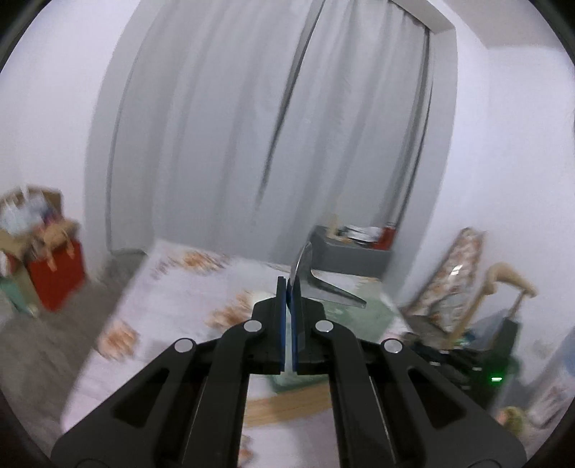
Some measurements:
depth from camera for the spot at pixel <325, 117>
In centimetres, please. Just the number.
125.0

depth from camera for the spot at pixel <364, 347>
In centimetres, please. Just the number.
7.1

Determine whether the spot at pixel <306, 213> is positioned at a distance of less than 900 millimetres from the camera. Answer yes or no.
No

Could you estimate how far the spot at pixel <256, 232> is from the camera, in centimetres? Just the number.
138.2

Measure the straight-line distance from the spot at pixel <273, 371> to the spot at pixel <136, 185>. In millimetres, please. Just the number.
1425

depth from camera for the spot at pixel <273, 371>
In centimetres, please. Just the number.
6.6

